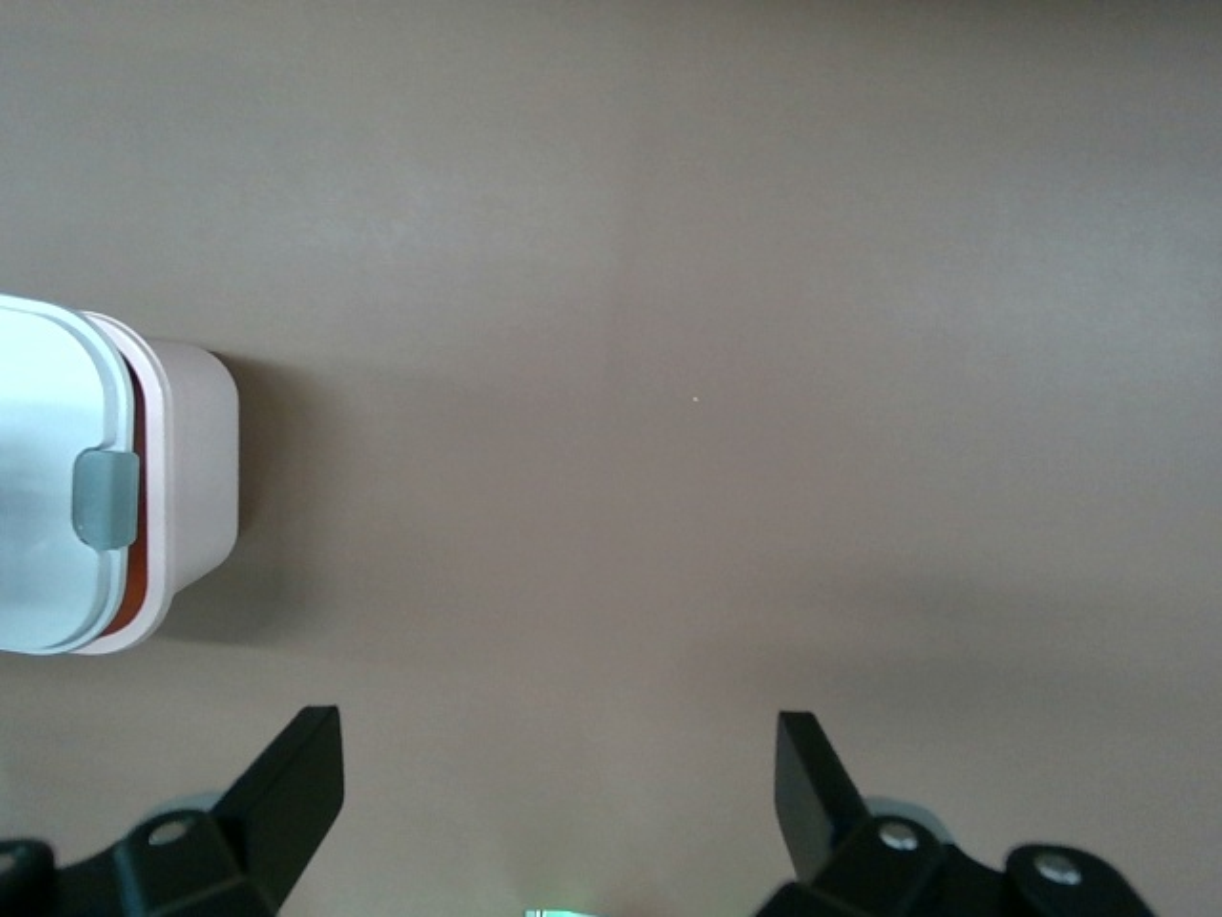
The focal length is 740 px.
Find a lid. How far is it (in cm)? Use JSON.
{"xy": [69, 467], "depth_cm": 46.7}
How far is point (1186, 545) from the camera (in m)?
0.600
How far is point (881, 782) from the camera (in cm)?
64.3
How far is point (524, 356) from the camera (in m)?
0.609
